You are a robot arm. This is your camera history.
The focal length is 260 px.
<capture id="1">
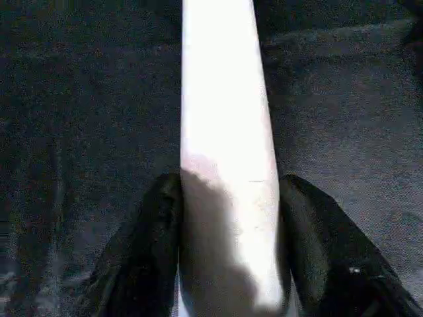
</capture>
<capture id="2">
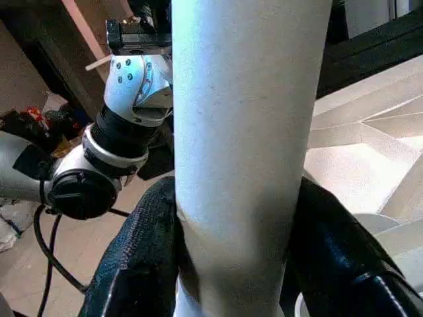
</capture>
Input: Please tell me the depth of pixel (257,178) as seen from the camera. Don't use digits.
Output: seven centimetres
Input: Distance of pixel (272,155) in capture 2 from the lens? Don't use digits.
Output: seven centimetres
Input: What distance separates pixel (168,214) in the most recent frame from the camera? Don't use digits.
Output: eight centimetres
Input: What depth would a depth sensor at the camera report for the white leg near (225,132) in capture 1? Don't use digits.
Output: nine centimetres
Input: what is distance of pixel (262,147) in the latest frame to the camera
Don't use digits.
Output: six centimetres
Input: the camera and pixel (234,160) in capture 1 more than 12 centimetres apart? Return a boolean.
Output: false
